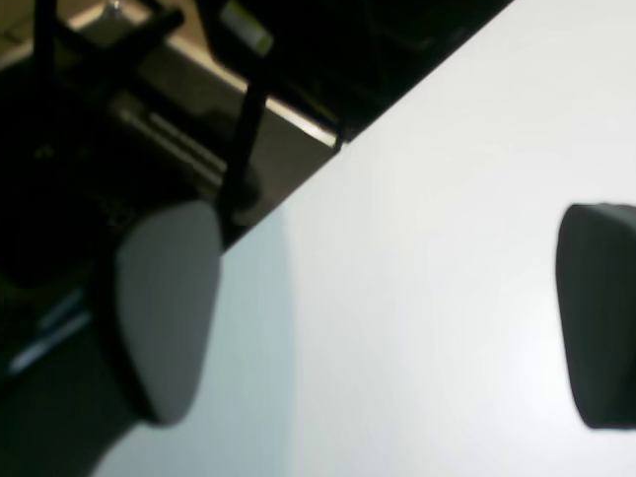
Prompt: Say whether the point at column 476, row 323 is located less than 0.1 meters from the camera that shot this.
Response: no

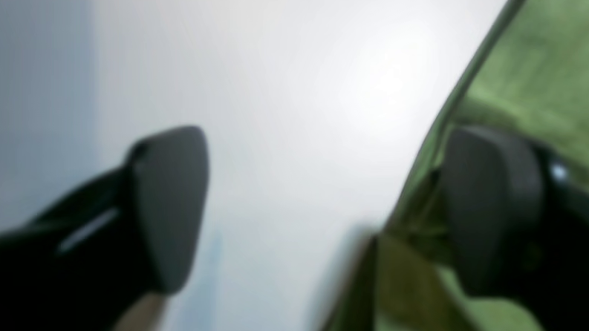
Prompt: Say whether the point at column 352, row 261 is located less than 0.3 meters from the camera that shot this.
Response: yes

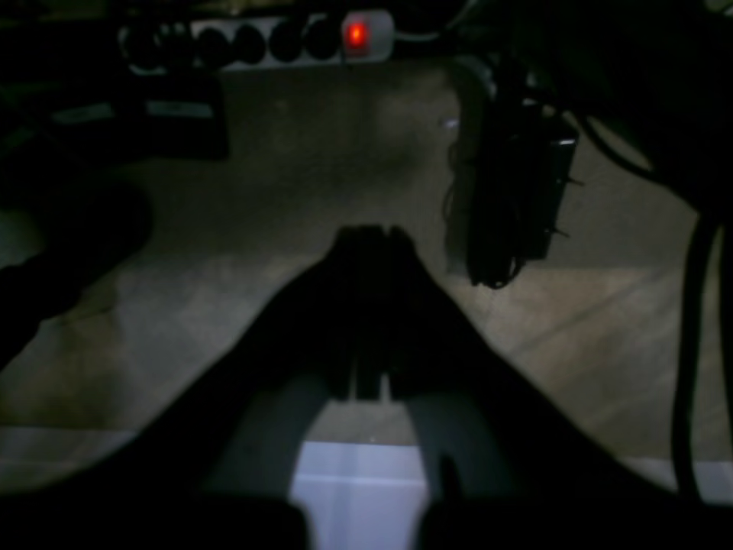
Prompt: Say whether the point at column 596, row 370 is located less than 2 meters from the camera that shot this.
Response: yes

